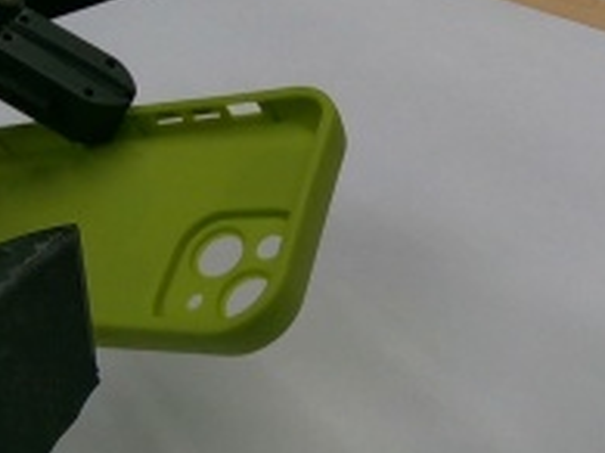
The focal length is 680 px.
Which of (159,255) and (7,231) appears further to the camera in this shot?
(7,231)

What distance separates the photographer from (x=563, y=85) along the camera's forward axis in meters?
0.41

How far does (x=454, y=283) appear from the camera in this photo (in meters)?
0.29

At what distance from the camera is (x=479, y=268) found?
29.6 centimetres

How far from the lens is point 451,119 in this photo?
1.280ft

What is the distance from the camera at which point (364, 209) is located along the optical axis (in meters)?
0.34

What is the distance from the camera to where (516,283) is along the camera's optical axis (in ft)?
0.94

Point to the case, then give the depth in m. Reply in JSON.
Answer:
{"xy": [162, 231], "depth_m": 0.184}

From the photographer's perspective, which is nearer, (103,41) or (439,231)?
(439,231)

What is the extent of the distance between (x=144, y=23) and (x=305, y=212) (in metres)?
0.44

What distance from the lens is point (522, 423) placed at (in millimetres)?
235

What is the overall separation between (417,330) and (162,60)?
0.31 meters

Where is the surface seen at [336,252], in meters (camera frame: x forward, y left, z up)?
(0.316, -0.017, -0.012)

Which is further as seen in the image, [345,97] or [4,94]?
[345,97]

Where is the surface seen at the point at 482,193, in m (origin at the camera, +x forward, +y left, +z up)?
(0.335, -0.092, 0.017)

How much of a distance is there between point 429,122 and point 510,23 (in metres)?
0.15

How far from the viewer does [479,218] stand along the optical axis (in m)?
0.32

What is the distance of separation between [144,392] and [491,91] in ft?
0.89
